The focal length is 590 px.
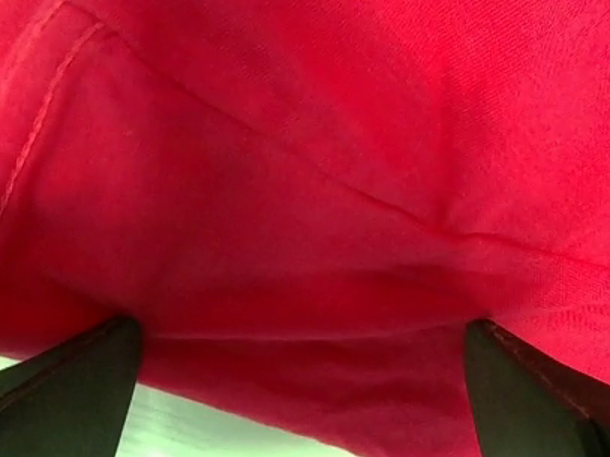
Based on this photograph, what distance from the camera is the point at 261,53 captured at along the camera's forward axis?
4.69 inches

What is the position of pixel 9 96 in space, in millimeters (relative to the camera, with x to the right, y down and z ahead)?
(-58, -26, 118)

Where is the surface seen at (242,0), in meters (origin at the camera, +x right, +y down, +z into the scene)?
(-0.012, -0.043, 0.115)

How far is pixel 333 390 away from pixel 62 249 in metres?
0.07

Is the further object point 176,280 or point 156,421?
point 156,421

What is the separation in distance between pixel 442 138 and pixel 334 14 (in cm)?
3.4

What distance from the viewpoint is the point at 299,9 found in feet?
0.38

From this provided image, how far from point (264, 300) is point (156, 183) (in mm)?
36

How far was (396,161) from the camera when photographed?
12.6cm

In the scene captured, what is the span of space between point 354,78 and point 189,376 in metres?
0.09

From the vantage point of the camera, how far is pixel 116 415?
0.14 meters

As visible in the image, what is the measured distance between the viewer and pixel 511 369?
10.9 cm

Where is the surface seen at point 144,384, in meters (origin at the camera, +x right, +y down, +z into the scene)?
(-0.042, 0.041, 0.153)

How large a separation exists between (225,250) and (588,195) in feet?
0.27

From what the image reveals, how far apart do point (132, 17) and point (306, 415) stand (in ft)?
0.34

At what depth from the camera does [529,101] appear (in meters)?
0.12

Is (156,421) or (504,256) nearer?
(504,256)

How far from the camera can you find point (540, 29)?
0.383 ft

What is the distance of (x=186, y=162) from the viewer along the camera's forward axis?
12.7 cm

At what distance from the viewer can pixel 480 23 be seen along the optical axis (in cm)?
11.7
